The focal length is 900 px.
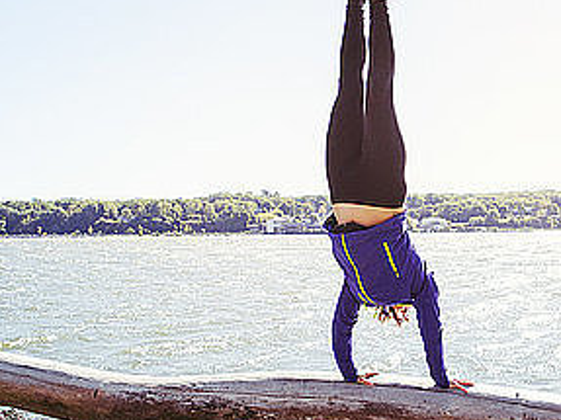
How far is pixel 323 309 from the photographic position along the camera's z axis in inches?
1594

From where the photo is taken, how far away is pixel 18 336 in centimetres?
3008

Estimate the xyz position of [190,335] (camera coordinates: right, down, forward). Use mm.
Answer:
(-2937, 4155, 30665)

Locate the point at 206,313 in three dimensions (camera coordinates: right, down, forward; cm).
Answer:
(-306, 435, 3866)

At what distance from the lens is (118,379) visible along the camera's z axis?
20.9ft

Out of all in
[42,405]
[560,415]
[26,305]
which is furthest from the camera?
[26,305]

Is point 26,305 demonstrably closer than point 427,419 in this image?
No

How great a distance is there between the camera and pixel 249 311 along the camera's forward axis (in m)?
39.2

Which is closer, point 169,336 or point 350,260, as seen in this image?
point 350,260

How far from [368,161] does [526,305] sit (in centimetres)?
3654

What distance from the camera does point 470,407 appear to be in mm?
5545

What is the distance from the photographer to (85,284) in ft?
192

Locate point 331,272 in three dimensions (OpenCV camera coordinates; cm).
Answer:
(408, 496, 7163)

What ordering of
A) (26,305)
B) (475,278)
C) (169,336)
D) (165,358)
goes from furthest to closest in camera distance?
(475,278)
(26,305)
(169,336)
(165,358)

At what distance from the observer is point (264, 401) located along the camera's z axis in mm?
5959

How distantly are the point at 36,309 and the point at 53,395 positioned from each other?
3509cm

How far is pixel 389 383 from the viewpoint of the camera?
580cm

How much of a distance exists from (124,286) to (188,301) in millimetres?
12500

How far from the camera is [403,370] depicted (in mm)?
21699

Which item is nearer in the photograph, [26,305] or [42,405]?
[42,405]

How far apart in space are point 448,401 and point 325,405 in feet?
2.62

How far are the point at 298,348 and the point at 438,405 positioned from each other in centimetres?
2127

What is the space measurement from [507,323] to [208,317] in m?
11.9
